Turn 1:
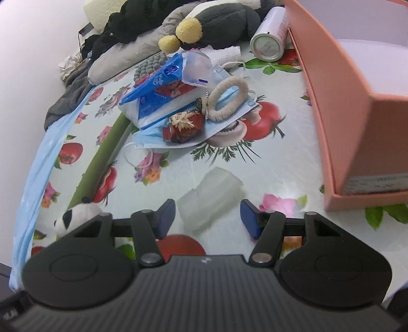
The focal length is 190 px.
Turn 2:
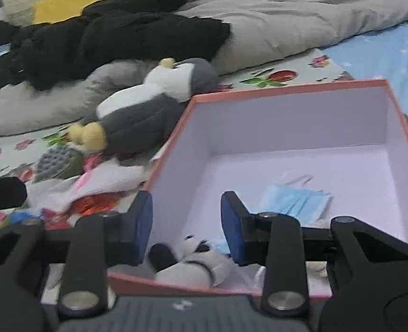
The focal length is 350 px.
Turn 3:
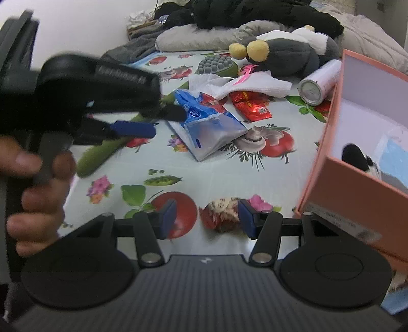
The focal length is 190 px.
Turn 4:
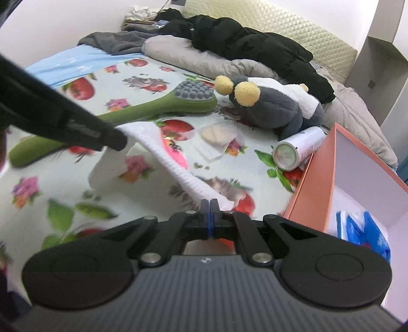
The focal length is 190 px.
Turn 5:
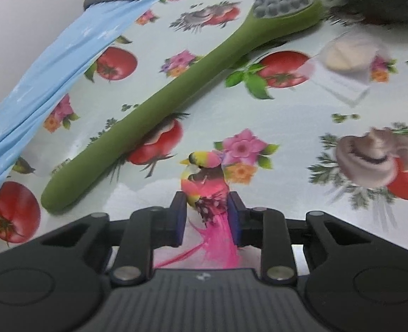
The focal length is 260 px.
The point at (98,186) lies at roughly 26.7 centimeters from the camera.
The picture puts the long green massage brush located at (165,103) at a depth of 27.9 centimeters.
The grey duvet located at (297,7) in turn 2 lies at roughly 92.2 centimeters from the camera.
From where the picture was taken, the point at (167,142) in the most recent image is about 27.3 centimeters away.
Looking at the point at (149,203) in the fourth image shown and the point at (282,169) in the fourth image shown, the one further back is the point at (282,169) in the fourth image shown.
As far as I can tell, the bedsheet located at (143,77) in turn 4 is 48.9 centimeters from the camera.
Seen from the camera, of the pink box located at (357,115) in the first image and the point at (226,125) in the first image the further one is the point at (226,125) in the first image.
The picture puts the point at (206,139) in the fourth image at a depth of 34.9 centimeters.
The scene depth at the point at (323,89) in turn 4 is 50.5 centimeters.
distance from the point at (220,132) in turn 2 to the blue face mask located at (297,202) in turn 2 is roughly 18.2 centimeters
